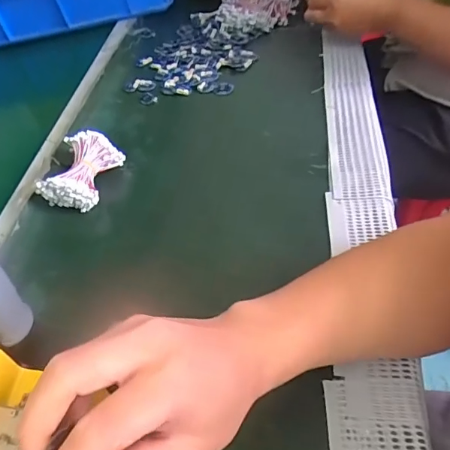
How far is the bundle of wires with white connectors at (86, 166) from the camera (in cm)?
55.5
